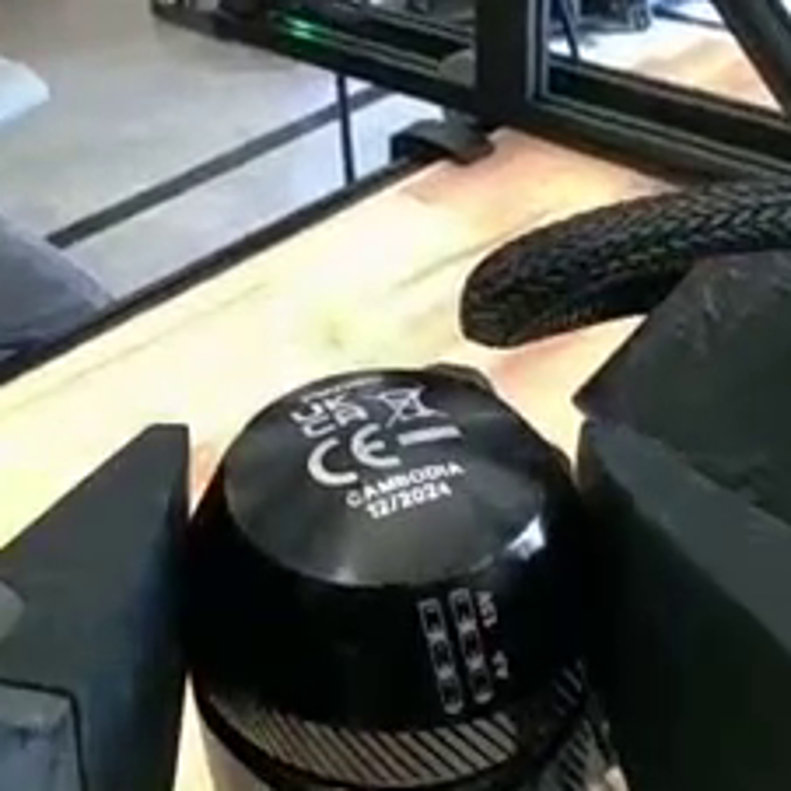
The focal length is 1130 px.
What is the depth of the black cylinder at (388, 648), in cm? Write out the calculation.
Physical size ≈ 3.0 cm
Opposite edges: (191, 664), (575, 634)
Size in pixels = √((575 − 191)² + (664 − 634)²) = 385 px
Distance from the camera = focal length × physical size / size in pixels = 1130 × 3.0 / 385 = 8.8 cm
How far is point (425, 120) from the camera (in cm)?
62.1
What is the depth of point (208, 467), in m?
0.408
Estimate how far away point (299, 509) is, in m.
0.088
